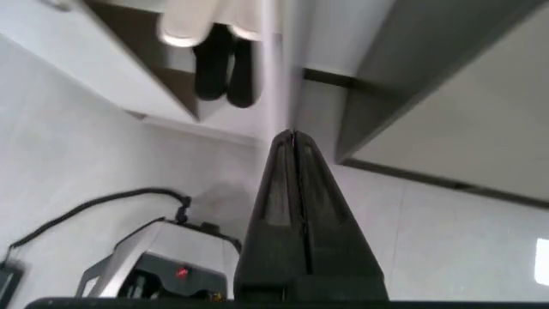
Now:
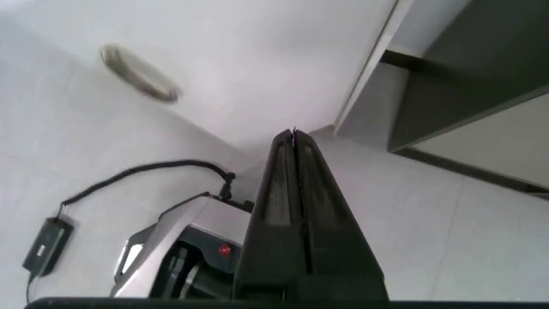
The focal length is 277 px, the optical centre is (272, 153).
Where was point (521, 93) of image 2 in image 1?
[401, 106]
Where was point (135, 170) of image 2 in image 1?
[90, 203]
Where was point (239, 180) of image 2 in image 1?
[196, 203]
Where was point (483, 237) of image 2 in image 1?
[427, 235]
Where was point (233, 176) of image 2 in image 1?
[190, 200]
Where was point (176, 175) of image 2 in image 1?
[133, 205]
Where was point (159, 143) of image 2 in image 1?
[115, 174]
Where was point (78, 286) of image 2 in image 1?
out of view
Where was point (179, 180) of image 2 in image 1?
[136, 209]
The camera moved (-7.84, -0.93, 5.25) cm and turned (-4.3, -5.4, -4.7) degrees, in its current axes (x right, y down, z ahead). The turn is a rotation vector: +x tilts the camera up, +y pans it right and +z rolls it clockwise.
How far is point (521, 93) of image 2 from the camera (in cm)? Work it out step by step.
In image 1: (401, 106)
Lens distortion: too large to triangulate
Depth by eye ≈ 36.4 cm
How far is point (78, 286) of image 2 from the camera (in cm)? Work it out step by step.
In image 1: out of view, so can't triangulate
Depth by eye ≈ 110.2 cm
